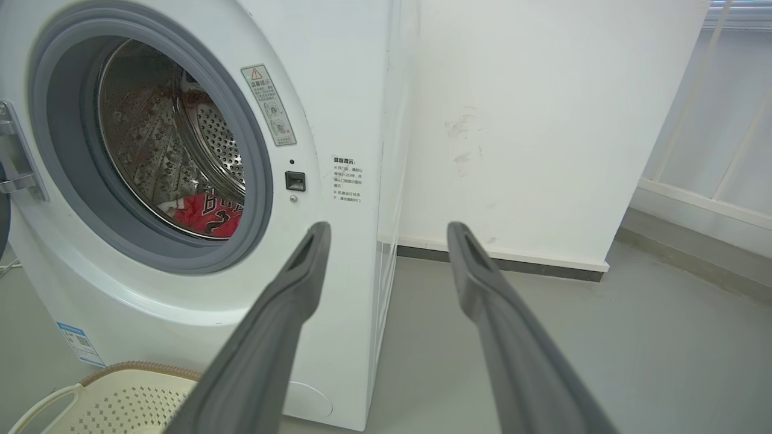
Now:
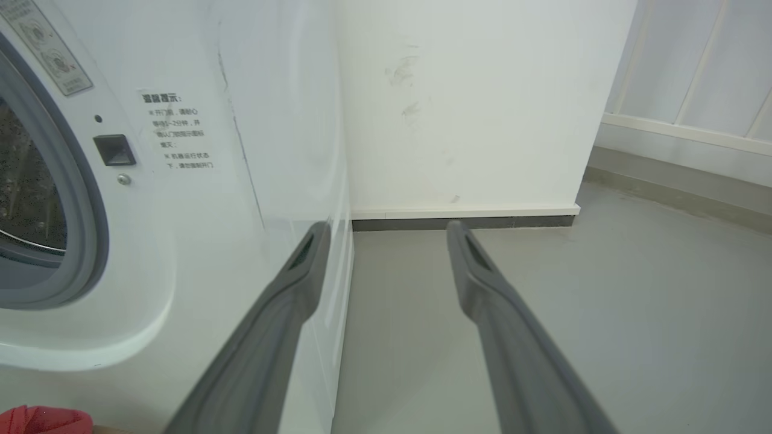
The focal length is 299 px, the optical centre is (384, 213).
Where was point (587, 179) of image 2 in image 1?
[620, 240]
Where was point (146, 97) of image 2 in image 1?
[335, 159]
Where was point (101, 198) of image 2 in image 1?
[271, 207]
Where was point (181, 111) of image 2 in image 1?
[353, 169]
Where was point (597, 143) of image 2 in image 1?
[634, 206]
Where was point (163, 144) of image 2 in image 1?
[335, 185]
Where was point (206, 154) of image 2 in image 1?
[358, 194]
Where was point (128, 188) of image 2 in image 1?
[294, 204]
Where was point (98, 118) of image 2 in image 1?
[291, 161]
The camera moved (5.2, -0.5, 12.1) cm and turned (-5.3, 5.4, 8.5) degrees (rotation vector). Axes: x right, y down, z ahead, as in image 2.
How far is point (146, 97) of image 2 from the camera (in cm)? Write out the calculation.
Same point in image 1: (335, 159)
Lens distortion: small
With the camera's turn undone = (335, 159) rotated by (5.3, -5.4, -8.5) degrees = (294, 139)
Parallax in x = 294 − 146 = 148 px
Pixels from centre = 294 − 384 = -90 px
Depth = (focal length × move right − pixels from centre × move ahead) ÷ parallax = (299 × 5.2 − (-90) × 12.1) ÷ 148 = (1554.8 − (-1089)) ÷ 148 = 2643.8 ÷ 148 = 17.9 cm
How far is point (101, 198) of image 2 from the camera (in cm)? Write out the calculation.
Same point in image 1: (271, 207)
Lens distortion: too large to triangulate
Estimated depth ≈ 23.0 cm
